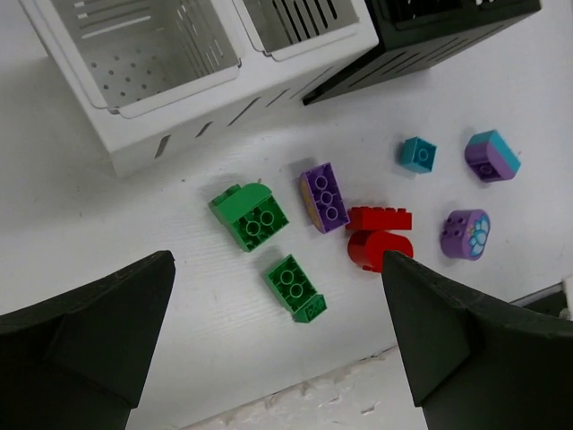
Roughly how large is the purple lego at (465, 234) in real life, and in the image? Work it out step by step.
Actual span ≈ 5.7 cm
Endpoints: (462, 258), (468, 211)
Span in the image = √((468 - 462)² + (258 - 211)²) = 47 px
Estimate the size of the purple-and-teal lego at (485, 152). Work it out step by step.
Actual span ≈ 6.7 cm
Endpoints: (474, 136), (506, 179)
Span in the image = √((506 - 474)² + (179 - 136)²) = 54 px
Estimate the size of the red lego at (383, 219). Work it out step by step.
Actual span ≈ 6.7 cm
Endpoints: (350, 219), (411, 219)
Span in the image = 411 - 350 = 61 px
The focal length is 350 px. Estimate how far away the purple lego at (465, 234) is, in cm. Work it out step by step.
Distance = focal length × actual span / span in the image = 350 × 5.7 / 47 = 42.4 cm
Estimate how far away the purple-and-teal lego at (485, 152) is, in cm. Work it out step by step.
Distance = focal length × actual span / span in the image = 350 × 6.7 / 54 = 43.4 cm
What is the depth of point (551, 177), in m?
0.52
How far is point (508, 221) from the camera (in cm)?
48.2
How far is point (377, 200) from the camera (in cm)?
39.3
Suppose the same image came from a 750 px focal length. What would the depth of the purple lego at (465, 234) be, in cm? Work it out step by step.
Distance = focal length × actual span / span in the image = 750 × 5.7 / 47 = 91.0 cm
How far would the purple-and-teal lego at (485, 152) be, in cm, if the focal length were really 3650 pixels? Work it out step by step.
Distance = focal length × actual span / span in the image = 3650 × 6.7 / 54 = 452.9 cm
